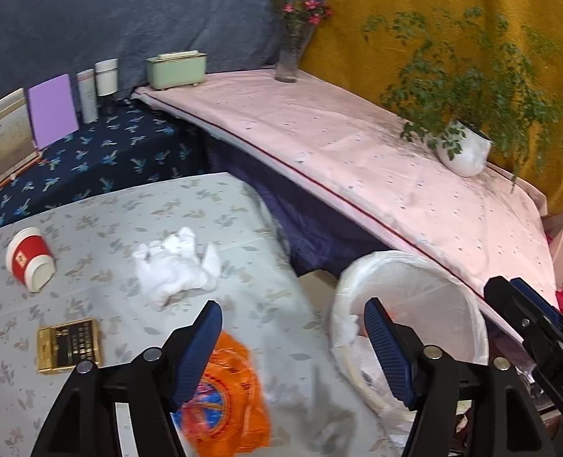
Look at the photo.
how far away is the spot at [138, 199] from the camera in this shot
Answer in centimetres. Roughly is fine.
37
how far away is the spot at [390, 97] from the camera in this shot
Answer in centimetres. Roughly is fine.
60
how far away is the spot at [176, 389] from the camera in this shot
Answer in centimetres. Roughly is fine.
6
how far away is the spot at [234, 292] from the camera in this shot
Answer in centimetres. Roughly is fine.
29
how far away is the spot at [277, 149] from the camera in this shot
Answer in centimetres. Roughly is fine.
47
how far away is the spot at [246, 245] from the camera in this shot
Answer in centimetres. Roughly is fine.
34
